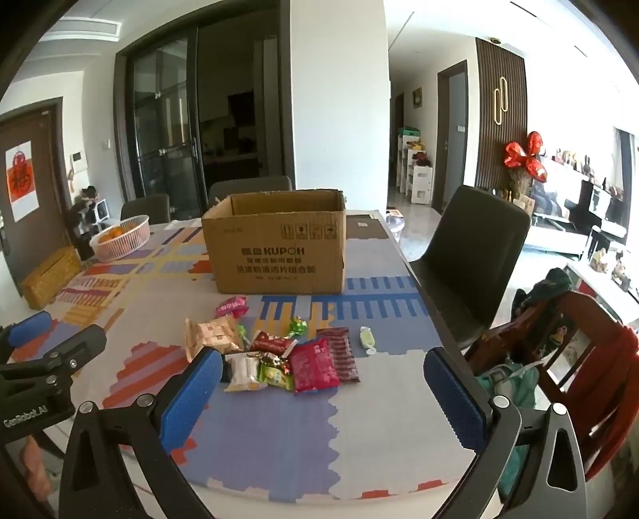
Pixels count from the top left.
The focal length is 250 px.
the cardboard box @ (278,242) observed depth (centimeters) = 37.0
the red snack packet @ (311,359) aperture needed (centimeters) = 5.1
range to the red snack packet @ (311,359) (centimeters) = 28.5
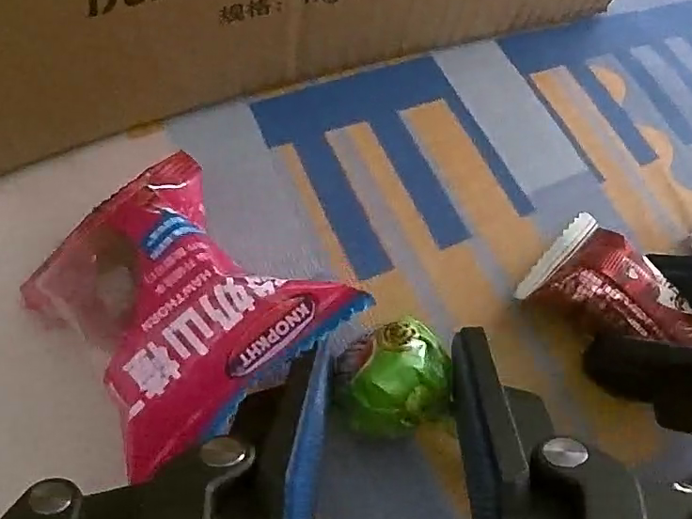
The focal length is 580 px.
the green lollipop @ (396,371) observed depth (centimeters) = 10.6
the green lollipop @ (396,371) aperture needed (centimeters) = 2.3
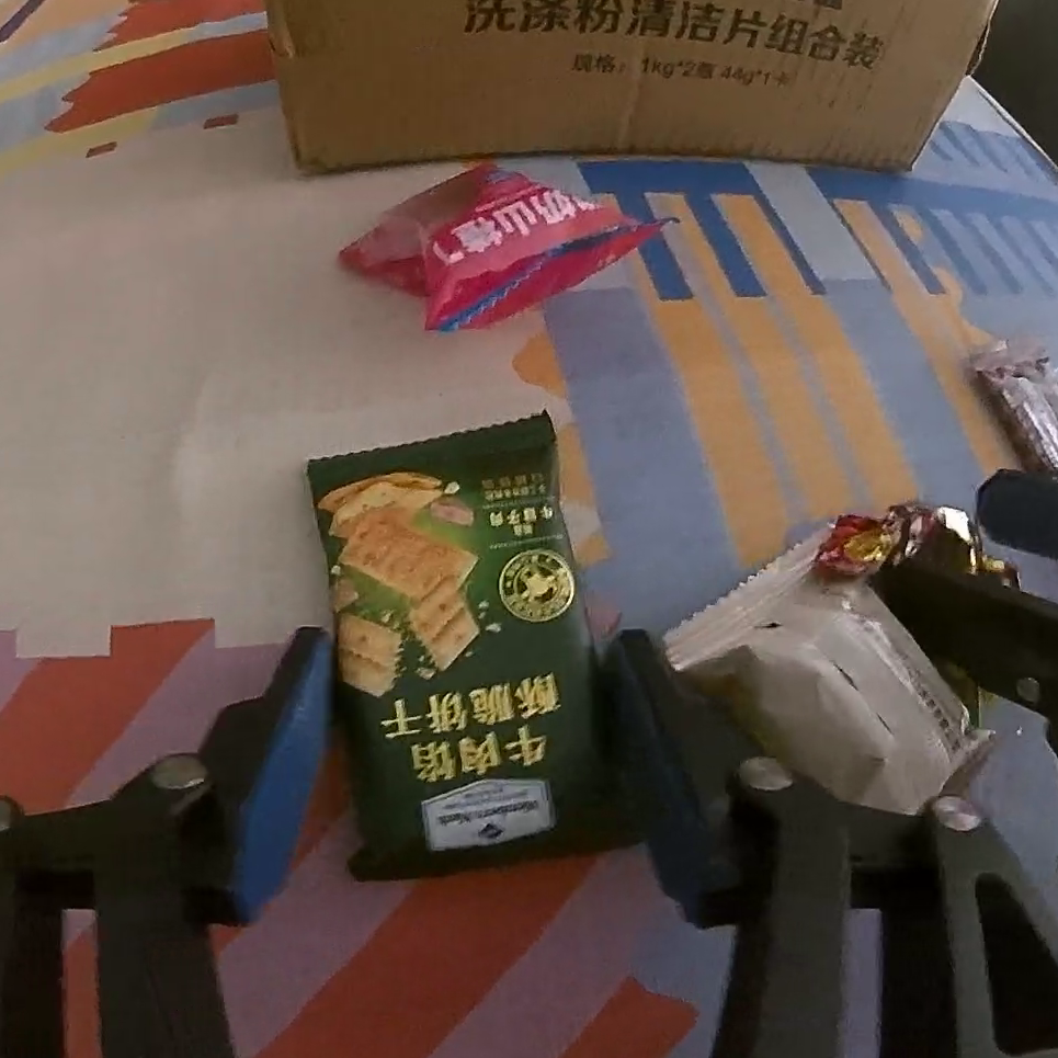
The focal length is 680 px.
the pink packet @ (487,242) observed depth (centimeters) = 12.7
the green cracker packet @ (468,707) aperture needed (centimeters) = 4.4
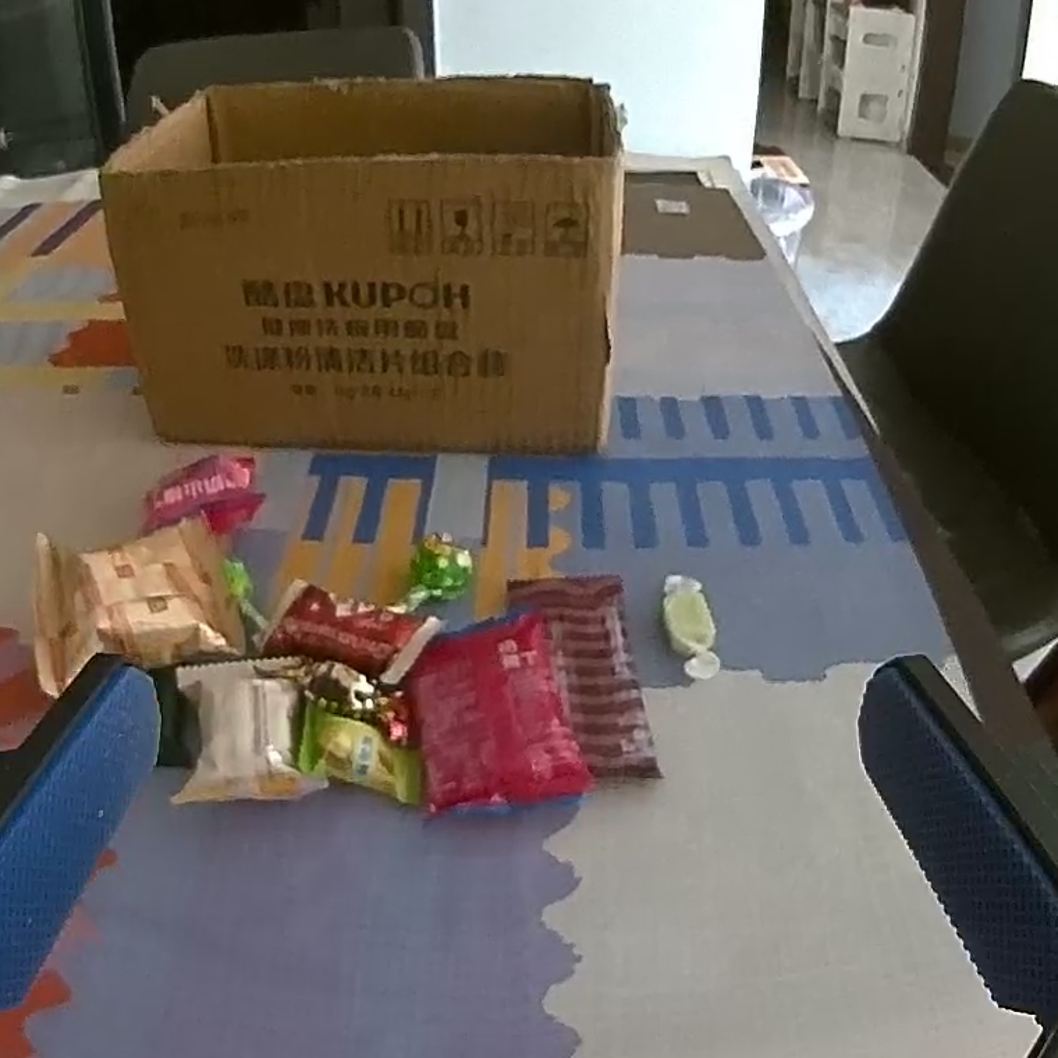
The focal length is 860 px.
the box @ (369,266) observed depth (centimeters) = 35.8
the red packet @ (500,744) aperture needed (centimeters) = 4.9
